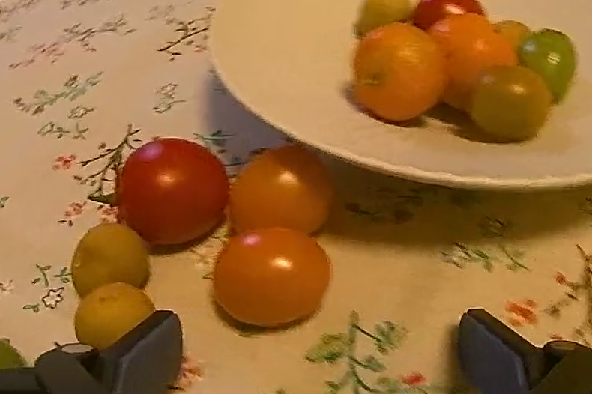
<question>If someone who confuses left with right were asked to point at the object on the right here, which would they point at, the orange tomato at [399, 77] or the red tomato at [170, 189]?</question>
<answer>The red tomato.</answer>
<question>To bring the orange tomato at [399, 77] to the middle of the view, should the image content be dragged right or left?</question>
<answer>Left.</answer>
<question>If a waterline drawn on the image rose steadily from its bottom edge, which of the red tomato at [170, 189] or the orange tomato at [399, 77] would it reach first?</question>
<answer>The red tomato.</answer>
